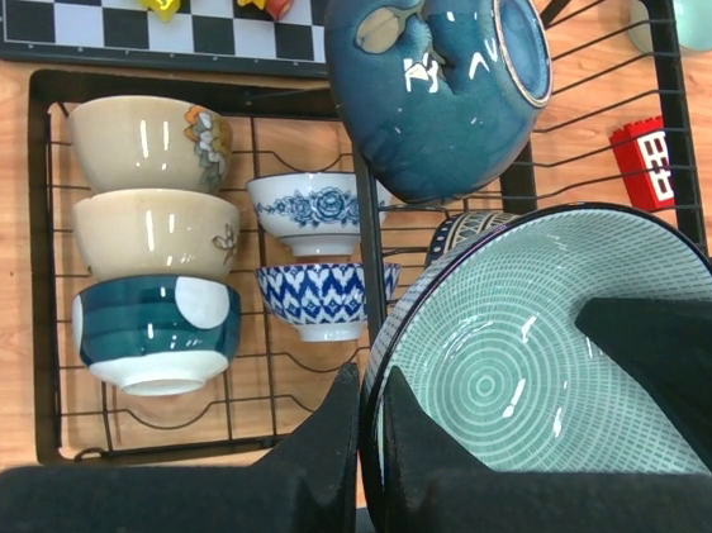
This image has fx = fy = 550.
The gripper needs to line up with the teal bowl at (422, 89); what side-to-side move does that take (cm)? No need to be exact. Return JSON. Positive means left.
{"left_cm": -2}

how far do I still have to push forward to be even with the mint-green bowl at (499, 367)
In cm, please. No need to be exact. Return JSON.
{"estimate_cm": 2}

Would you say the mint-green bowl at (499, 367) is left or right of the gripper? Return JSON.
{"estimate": "right"}

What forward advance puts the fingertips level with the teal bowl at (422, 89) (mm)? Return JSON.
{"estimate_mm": 134}

